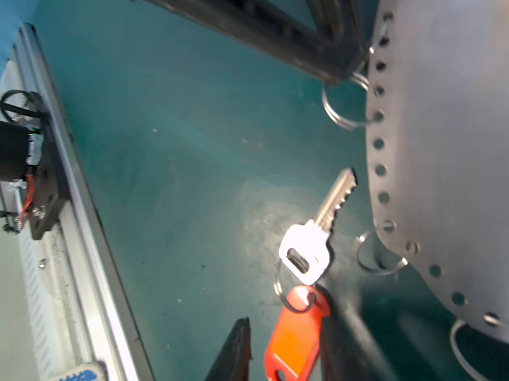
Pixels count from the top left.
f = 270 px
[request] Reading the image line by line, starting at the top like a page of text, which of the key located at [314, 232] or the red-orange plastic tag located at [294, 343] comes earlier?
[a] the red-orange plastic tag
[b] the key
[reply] [b]
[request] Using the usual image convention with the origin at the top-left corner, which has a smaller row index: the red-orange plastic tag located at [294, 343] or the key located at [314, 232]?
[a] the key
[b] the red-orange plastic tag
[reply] [a]
